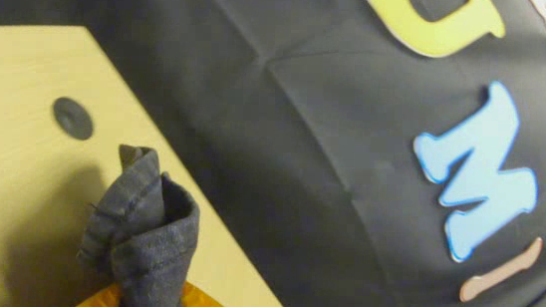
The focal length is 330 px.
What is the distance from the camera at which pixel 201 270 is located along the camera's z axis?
41.3 cm

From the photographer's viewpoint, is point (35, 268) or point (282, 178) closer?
point (35, 268)

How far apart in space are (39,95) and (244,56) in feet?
1.545

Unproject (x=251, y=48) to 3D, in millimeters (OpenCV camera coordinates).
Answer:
(-34, -260, 673)

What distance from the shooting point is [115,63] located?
2.270 feet

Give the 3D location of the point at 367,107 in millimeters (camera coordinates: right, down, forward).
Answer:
(213, -109, 678)

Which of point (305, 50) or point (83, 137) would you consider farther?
point (305, 50)

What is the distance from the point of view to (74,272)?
219 mm

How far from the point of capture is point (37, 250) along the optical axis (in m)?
0.194

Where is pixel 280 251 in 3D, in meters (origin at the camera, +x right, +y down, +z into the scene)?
(0.031, 0.264, 0.745)

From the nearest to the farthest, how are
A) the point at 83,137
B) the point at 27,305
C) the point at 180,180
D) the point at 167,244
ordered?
the point at 167,244
the point at 27,305
the point at 83,137
the point at 180,180

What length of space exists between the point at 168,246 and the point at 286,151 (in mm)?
605

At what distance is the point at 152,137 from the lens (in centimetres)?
49.0

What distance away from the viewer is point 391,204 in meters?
0.710

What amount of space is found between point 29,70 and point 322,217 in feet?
2.161

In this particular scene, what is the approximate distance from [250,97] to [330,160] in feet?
0.770

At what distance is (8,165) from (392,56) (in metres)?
0.718

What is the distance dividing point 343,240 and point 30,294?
2.205 feet

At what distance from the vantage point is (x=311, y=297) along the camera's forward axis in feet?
2.525

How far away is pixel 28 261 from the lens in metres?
0.181

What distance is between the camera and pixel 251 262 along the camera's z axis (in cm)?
75.3

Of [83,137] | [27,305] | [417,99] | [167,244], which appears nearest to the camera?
[167,244]
